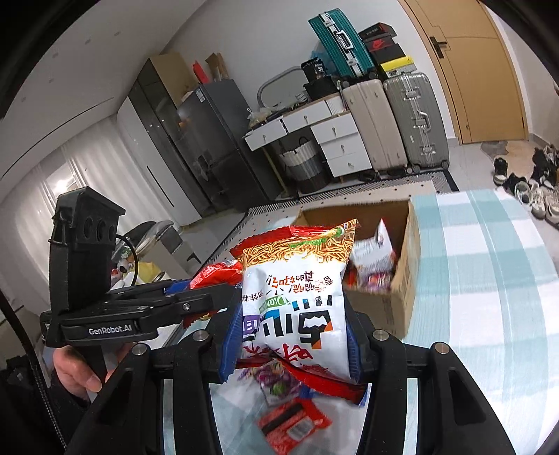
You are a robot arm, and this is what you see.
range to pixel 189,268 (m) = 1.76
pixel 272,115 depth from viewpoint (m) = 1.64
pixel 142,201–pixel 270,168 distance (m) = 2.31
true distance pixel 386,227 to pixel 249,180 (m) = 1.97
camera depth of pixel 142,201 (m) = 2.85
